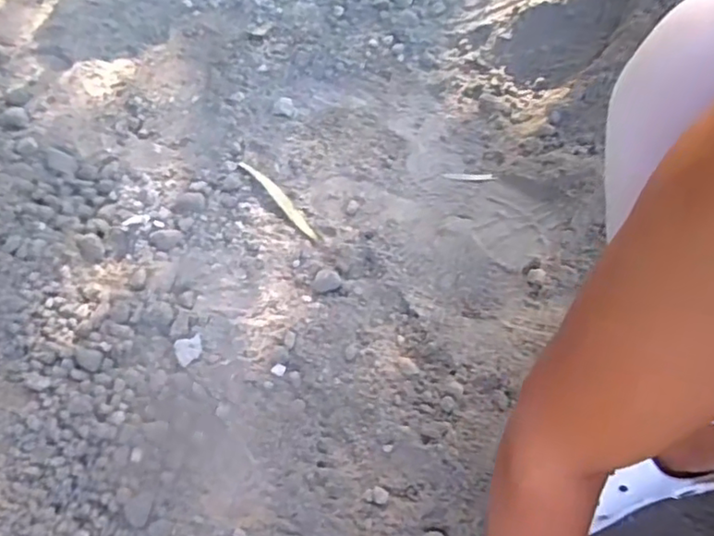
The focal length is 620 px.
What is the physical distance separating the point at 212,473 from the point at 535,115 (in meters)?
0.636

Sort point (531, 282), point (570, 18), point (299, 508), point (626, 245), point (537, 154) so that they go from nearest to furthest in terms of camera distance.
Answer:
point (626, 245) → point (299, 508) → point (531, 282) → point (537, 154) → point (570, 18)

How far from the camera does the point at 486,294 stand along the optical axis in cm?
72.8

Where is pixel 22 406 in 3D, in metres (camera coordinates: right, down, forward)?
(-0.337, 0.139, 0.624)

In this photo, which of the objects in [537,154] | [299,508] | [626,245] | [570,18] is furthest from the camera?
[570,18]

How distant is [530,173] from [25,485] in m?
0.670

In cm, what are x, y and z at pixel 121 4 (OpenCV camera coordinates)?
(-40.4, -45.2, 106.1)

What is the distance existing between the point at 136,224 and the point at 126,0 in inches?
20.20

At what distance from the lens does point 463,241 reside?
0.770 meters

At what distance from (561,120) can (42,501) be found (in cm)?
74.9

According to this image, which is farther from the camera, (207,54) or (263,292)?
(207,54)

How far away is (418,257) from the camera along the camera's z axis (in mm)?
759

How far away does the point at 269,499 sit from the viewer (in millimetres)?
621

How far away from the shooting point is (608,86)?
0.810 metres

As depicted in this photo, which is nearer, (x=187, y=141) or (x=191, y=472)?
(x=191, y=472)

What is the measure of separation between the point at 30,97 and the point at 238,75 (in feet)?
0.994

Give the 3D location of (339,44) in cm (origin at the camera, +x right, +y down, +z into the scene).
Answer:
(-2.7, -34.9, 96.9)

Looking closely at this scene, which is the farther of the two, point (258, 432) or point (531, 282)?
point (531, 282)

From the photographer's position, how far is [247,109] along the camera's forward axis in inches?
35.44

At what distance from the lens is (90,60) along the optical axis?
95.9 centimetres

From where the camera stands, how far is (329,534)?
601mm

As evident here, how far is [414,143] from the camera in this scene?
880 mm

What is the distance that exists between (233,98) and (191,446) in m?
0.509
